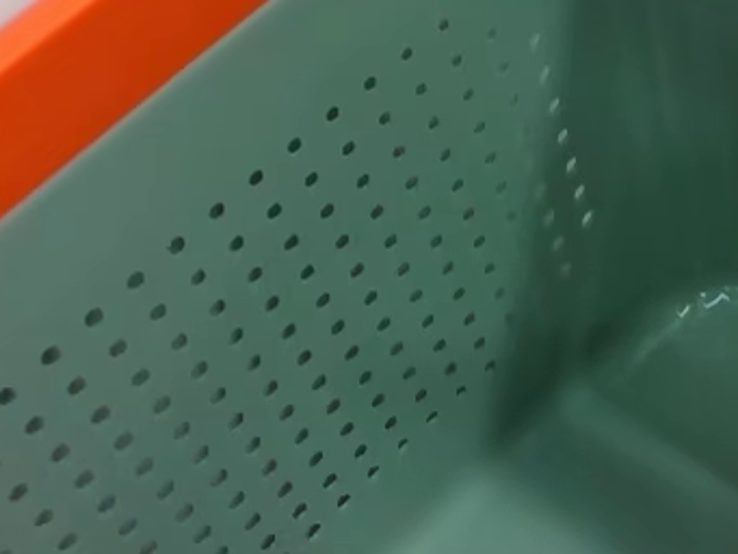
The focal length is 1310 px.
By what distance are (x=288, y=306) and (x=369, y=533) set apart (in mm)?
91

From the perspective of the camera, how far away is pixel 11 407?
0.833ft

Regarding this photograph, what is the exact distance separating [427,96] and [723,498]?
5.41 inches

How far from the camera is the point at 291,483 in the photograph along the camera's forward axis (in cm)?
32.4

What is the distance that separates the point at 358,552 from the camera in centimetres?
35.7

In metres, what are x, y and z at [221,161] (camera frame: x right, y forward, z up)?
(-0.029, 0.258, 0.023)

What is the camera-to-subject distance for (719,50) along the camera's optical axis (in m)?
0.317

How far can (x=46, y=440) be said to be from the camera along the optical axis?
264mm

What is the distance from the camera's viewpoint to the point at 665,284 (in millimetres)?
378

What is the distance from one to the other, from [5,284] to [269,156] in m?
0.058

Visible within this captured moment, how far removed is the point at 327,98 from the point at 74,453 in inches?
3.45

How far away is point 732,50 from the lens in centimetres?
31.6

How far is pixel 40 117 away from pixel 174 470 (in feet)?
0.315

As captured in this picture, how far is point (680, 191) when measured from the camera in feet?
1.162

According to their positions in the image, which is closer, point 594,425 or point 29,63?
point 29,63

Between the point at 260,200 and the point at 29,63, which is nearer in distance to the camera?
the point at 29,63

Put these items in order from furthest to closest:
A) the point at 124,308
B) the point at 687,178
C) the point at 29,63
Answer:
1. the point at 687,178
2. the point at 124,308
3. the point at 29,63

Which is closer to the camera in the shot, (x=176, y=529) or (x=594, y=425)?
(x=176, y=529)

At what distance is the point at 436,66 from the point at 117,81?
7.7 centimetres

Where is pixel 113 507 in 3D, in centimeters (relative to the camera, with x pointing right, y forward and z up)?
(-5.4, 28.6, -4.9)

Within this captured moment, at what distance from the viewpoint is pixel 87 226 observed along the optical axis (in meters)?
0.244

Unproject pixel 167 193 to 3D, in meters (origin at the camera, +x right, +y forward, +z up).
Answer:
(-0.038, 0.253, 0.016)

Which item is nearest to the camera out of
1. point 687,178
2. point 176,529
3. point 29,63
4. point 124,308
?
point 29,63
